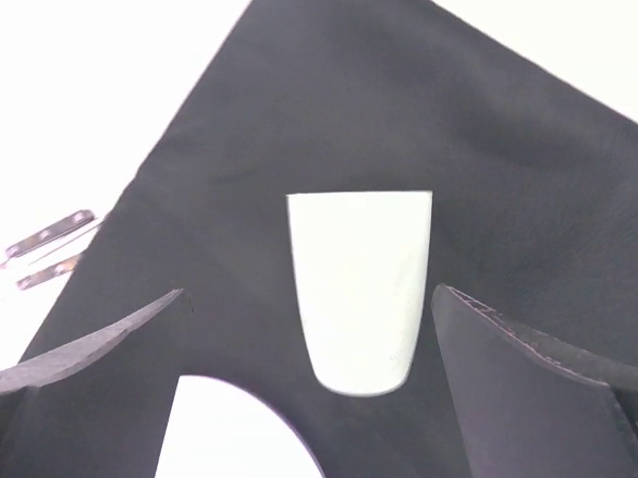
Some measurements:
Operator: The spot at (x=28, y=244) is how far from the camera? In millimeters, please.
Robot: The depth is 386 millimeters.
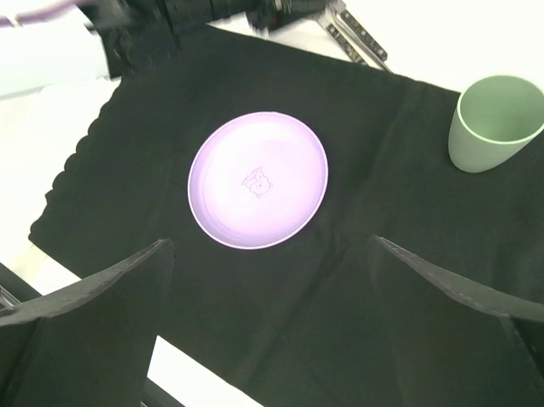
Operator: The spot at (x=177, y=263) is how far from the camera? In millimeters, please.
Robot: The depth is 481 millimeters.
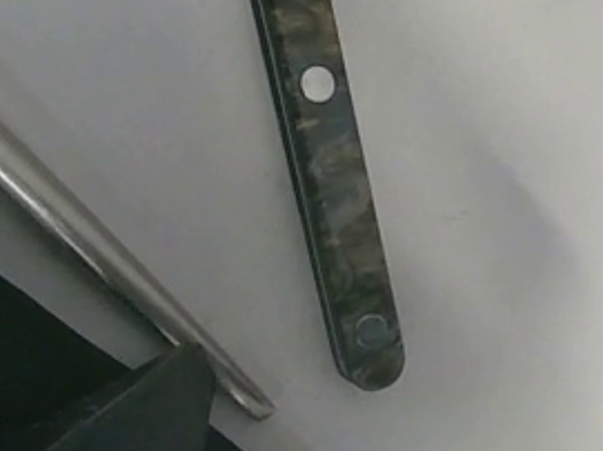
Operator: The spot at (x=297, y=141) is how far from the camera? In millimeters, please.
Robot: The depth is 157 millimeters.
